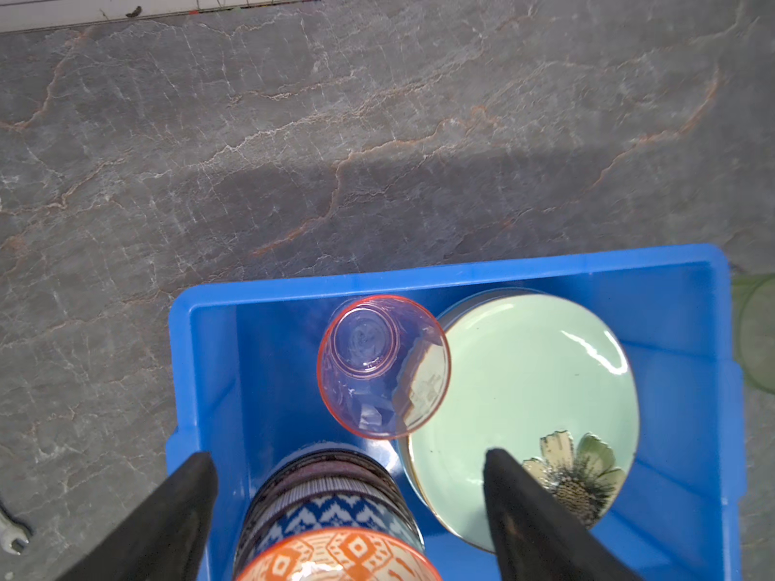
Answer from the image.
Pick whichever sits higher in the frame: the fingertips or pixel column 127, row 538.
the fingertips
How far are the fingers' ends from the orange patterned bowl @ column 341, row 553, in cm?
8.6cm
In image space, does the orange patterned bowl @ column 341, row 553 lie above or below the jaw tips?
below
